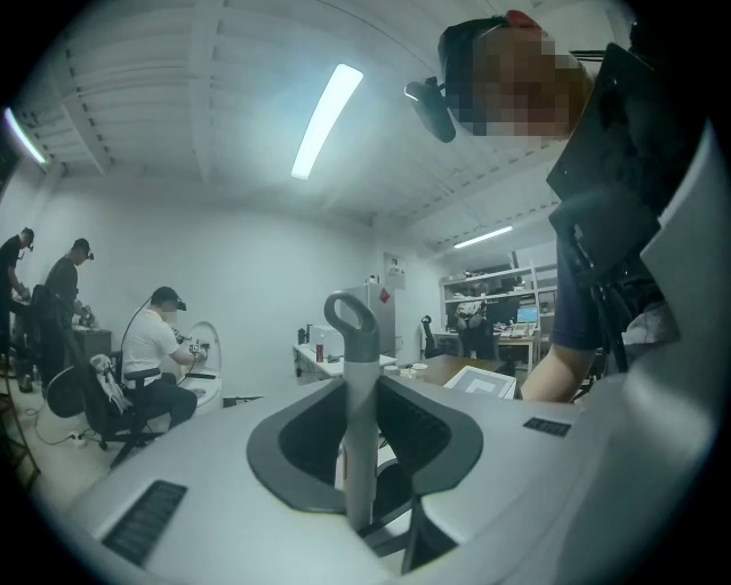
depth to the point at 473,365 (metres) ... 1.10
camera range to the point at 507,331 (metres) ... 2.14
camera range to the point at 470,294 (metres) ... 3.70
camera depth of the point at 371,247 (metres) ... 2.91
